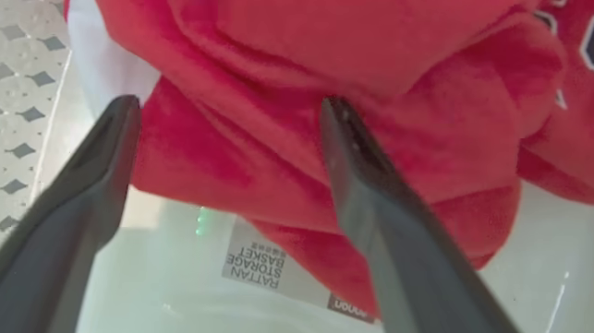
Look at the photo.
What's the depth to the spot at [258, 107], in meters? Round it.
0.10 m
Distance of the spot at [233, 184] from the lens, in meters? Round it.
0.12 m
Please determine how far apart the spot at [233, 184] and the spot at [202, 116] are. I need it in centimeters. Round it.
2 cm
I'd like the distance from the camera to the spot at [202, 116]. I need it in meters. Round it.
0.11 m
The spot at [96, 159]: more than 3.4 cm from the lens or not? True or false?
true
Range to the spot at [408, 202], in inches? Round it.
3 in
